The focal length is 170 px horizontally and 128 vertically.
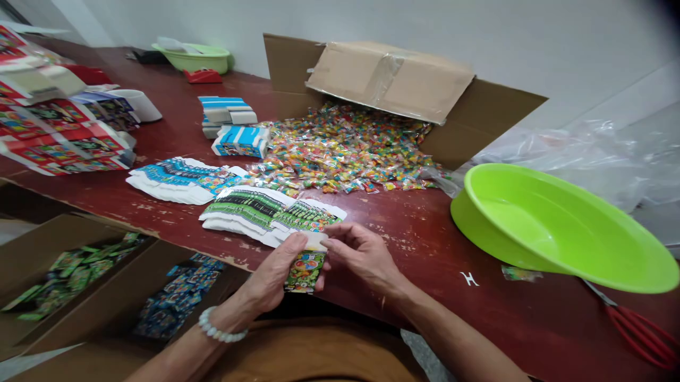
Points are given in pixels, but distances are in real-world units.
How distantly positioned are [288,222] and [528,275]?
1.734ft

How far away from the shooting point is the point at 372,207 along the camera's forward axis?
0.435 meters

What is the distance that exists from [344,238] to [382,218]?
168 millimetres

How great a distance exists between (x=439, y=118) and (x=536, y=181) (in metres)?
0.362

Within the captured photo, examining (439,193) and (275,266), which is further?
(439,193)

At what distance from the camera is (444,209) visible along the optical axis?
0.470 meters

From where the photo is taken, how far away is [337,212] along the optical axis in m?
0.402

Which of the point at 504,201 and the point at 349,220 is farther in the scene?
the point at 504,201

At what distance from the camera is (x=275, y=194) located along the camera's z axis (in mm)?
388

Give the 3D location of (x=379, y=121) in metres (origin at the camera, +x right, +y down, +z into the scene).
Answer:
(0.144, -0.314, 0.588)

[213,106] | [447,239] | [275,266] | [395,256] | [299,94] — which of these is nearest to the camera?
[275,266]

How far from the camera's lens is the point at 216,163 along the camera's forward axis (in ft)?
1.554

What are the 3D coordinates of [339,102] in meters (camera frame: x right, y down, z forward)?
(0.003, -0.404, 0.593)

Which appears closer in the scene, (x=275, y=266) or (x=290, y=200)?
(x=275, y=266)

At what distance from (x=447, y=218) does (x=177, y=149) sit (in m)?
0.810

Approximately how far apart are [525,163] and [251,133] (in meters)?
0.802

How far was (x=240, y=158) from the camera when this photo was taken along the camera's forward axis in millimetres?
506

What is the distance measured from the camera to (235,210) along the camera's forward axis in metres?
0.335

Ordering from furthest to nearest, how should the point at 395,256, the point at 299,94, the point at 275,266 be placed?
1. the point at 299,94
2. the point at 395,256
3. the point at 275,266

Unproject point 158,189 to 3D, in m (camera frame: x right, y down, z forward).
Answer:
(-0.388, 0.001, 0.360)

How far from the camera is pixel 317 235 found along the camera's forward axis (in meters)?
0.254

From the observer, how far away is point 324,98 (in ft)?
1.974

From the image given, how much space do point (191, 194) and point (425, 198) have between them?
1.933ft
